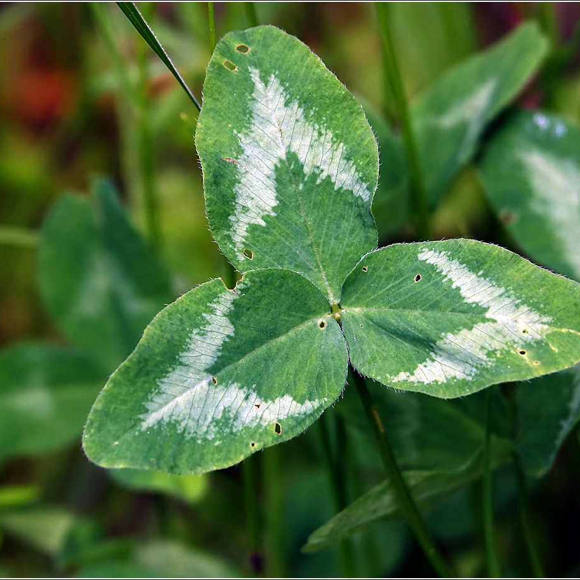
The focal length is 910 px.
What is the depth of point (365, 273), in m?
0.09
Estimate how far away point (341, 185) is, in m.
0.09
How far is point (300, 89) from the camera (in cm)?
8.6
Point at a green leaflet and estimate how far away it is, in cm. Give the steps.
Location: (285, 159)
Edge pixels: (248, 31), (331, 301)
Apparent size = √((331 - 248)² + (301 - 31)²) = 282 px
Actual size ≈ 2.7 cm
Depth = focal length × actual size / apparent size = 910 × 2.7 / 282 = 8.7 cm
